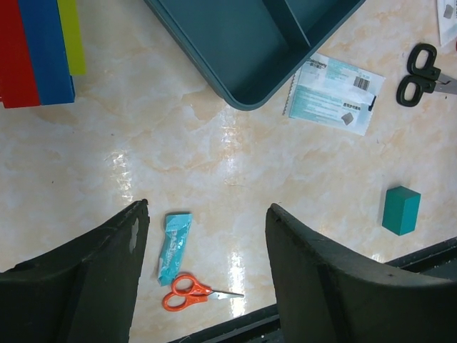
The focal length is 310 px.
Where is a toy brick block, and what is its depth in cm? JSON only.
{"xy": [40, 16], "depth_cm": 16.6}
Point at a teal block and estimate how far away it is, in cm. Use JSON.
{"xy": [402, 203], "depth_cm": 34.7}
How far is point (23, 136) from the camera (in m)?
0.211
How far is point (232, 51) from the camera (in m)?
0.239
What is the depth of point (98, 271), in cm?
8.3
